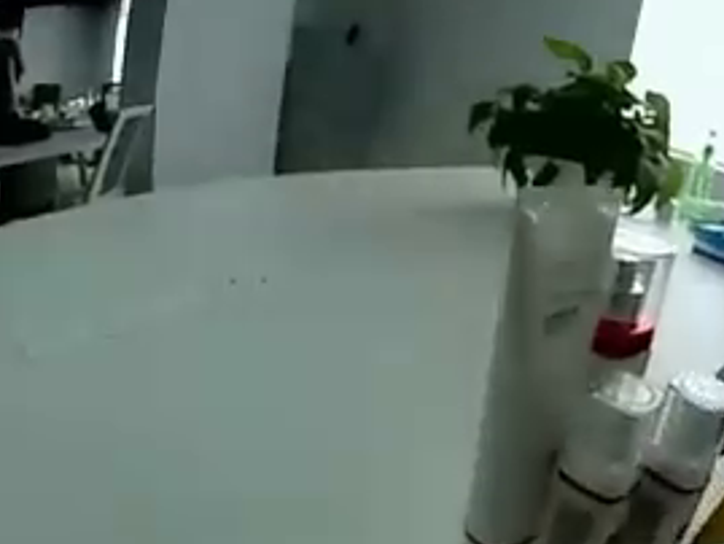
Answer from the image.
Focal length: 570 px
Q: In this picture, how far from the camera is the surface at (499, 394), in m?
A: approximately 0.204 m
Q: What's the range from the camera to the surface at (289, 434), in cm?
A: approximately 35.9 cm
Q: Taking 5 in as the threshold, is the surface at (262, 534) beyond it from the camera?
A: yes
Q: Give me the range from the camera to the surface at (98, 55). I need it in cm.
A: approximately 518.8 cm
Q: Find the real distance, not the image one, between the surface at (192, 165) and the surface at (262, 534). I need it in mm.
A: approximately 2789 mm
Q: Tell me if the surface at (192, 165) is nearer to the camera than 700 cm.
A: yes
